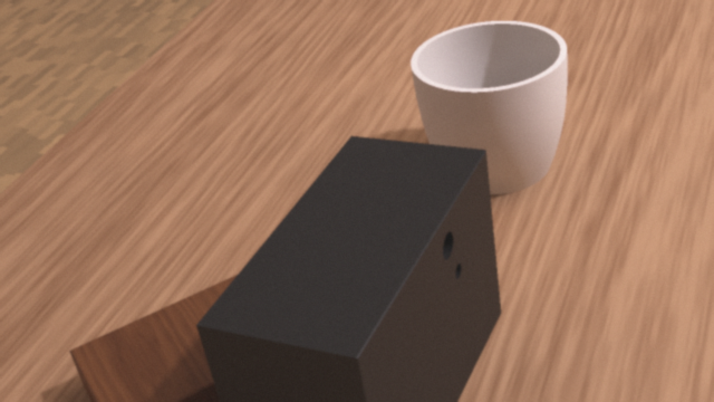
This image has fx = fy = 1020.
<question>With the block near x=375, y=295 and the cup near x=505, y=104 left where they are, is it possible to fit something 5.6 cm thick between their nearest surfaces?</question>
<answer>yes</answer>
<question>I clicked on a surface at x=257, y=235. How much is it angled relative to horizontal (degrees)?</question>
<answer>around 0 deg</answer>
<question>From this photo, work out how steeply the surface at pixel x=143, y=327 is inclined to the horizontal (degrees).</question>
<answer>around 0 deg</answer>
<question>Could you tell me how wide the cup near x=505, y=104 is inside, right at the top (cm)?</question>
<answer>around 8.3 cm</answer>
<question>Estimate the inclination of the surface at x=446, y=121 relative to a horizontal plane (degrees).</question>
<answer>around 86 deg</answer>
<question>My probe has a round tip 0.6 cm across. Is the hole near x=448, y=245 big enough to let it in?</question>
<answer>yes</answer>
